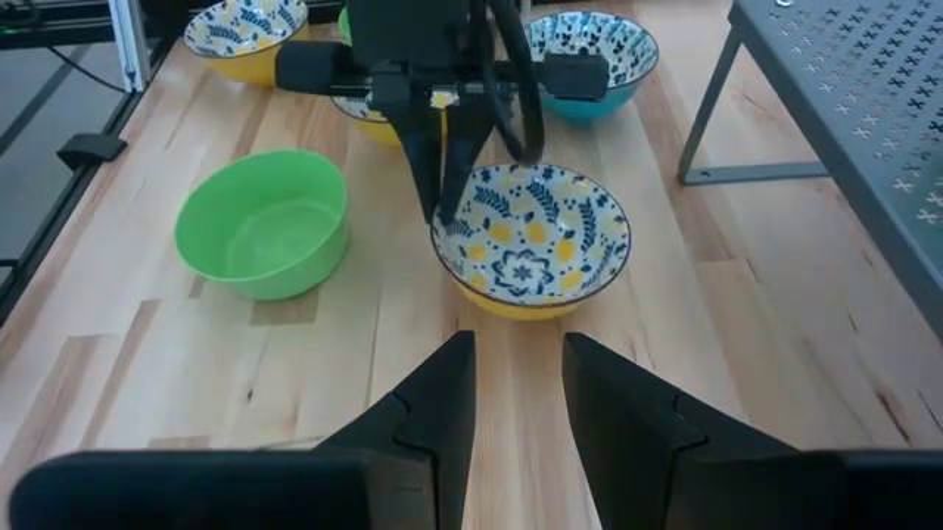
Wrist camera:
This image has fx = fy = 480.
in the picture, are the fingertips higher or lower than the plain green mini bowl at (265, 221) In the picture, the fingertips appear lower than the plain green mini bowl at (265, 221).
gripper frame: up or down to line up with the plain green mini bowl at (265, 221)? For pointing at the plain green mini bowl at (265, 221), the required vertical shift in gripper coordinates is down.
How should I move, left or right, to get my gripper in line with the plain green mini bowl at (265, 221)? Relative to the gripper, the plain green mini bowl at (265, 221) is on the left.
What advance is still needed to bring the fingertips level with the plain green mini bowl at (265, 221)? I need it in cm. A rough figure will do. Moving straight along its axis, the tool tip reaches the level of the plain green mini bowl at (265, 221) after 27 centimeters.
